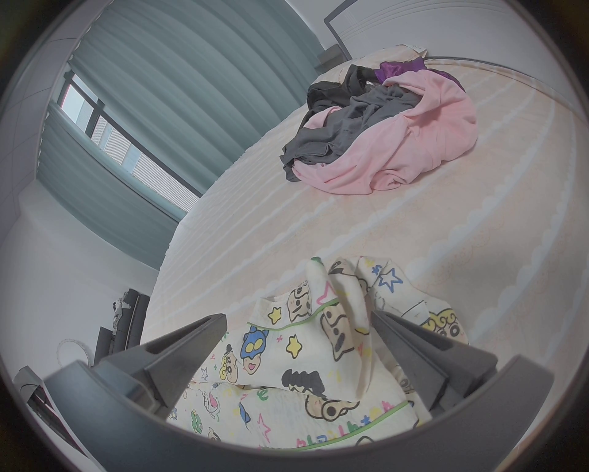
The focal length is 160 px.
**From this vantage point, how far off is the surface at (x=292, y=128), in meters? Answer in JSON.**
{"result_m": 0.628}

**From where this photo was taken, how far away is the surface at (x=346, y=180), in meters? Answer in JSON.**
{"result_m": 0.218}

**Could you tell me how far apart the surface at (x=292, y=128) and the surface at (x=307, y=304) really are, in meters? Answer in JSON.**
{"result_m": 0.731}

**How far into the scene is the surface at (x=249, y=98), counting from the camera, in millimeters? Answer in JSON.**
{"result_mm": 1008}

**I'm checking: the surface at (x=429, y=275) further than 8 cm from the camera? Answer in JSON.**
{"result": true}

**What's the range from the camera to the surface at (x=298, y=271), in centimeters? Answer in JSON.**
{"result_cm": 21.0}

